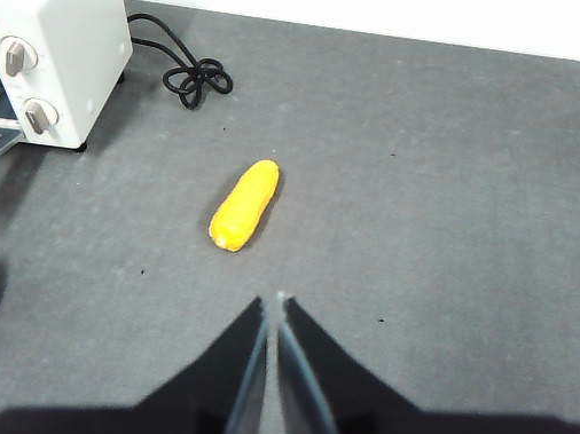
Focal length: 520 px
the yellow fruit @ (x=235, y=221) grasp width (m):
0.041
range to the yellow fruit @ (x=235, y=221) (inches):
21.0
